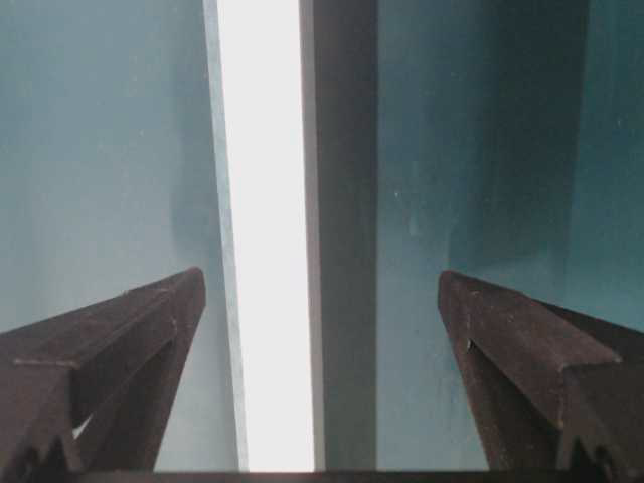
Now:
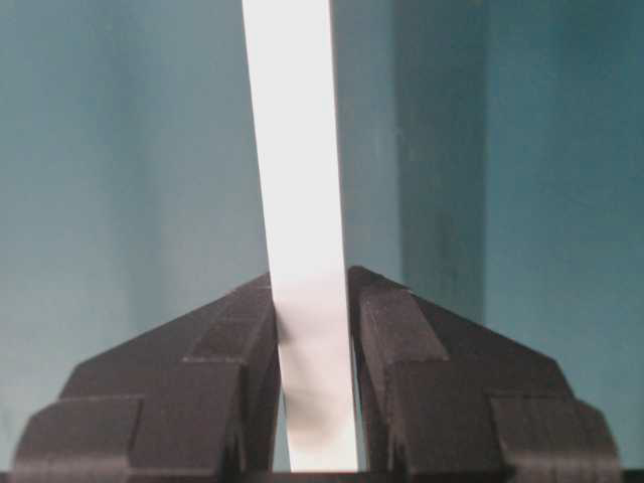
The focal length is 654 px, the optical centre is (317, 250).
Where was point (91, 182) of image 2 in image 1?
out of view
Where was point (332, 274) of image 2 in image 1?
moved
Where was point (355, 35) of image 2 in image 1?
[335, 74]
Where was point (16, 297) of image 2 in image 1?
out of view
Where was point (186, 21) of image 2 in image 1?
[87, 44]
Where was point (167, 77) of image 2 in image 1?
[59, 124]
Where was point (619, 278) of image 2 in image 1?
out of view
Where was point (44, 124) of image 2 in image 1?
out of view
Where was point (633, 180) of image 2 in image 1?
out of view
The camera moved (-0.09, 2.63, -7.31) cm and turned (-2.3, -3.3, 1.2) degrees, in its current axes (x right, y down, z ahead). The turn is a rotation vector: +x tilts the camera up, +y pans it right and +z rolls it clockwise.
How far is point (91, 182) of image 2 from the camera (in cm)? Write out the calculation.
Match in image 1: out of view, so can't triangulate
Depth: about 25.2 cm
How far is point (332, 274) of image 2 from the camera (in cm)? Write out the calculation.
Match in image 1: it moved, so can't triangulate
Depth: about 12.5 cm
